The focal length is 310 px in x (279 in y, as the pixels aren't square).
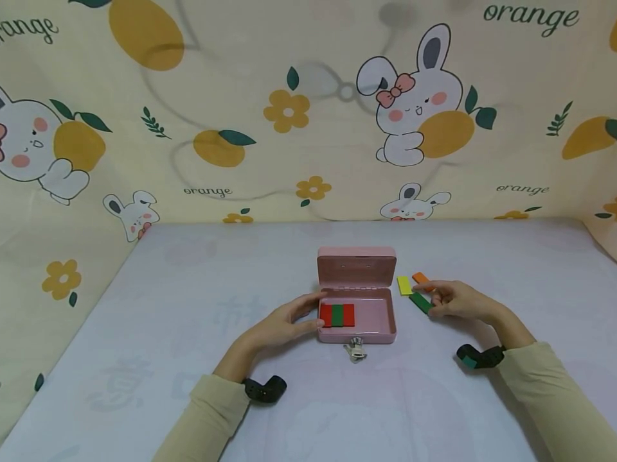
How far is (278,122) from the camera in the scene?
47.8cm

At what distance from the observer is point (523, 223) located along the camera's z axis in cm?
67.2

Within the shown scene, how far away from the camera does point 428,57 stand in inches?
15.35

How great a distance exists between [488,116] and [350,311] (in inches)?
16.12

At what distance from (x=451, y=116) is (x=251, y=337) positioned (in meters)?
0.466

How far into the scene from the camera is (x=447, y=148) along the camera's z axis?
50.5 centimetres

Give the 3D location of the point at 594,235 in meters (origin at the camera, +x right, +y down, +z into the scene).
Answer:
(0.593, 0.010, 0.611)

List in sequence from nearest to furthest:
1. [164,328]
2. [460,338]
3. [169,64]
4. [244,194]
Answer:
[169,64] → [460,338] → [164,328] → [244,194]

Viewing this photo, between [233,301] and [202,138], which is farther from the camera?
[233,301]

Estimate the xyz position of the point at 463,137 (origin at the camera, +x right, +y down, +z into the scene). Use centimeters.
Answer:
(25.0, -16.8, 48.4)

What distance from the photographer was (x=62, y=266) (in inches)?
20.33

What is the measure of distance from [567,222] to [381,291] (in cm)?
48.4

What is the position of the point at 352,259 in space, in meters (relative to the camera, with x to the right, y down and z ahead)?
(0.073, 0.053, 0.506)

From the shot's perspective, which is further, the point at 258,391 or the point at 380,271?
the point at 380,271

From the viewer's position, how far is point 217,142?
523 mm

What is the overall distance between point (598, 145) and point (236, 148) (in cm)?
61.0

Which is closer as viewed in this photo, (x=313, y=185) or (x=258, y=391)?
(x=258, y=391)

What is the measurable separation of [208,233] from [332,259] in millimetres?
349

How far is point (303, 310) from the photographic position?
20.47 inches

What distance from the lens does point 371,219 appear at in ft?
2.295

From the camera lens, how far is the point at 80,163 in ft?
1.761

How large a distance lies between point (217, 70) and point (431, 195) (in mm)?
449

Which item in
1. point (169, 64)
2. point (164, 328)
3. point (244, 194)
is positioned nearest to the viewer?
point (169, 64)
